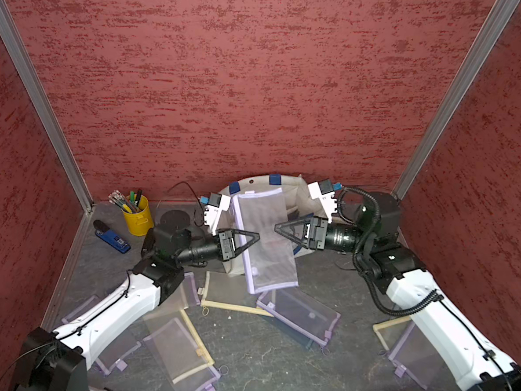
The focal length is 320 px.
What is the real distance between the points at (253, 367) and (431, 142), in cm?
90.4
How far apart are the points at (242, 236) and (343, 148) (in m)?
0.59
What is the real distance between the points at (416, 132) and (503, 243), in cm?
44.0
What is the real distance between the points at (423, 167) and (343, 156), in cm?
27.5
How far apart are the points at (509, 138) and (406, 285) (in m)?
0.55
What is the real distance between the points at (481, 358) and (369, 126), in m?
0.78
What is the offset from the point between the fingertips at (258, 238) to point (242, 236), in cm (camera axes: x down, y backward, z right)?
-0.4, 0.9, -3.5
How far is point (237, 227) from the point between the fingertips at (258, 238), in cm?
5.4
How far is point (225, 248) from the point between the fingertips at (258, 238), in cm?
10.2
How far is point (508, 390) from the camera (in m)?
0.40
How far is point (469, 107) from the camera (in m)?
0.89
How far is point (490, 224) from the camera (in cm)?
81.4
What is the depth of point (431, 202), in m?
1.04
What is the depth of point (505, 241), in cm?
76.8
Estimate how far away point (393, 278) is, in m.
0.53
